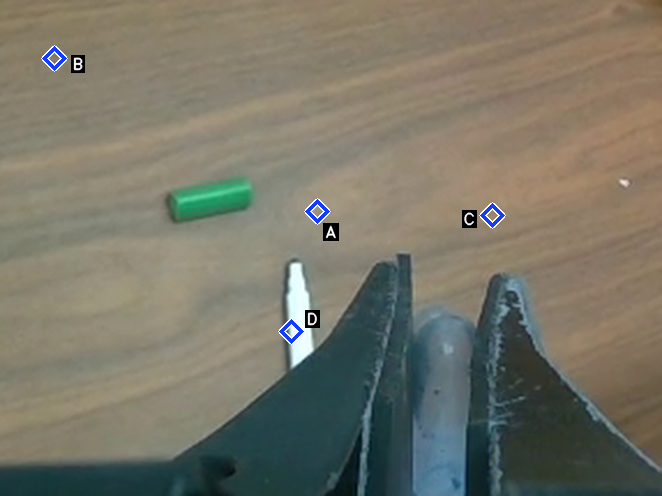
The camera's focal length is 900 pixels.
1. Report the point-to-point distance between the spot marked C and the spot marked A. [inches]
3.3
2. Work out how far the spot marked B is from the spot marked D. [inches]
5.6
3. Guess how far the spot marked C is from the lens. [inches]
16.5
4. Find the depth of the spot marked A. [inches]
15.5
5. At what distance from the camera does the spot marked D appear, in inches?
14.9
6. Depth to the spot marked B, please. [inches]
14.7
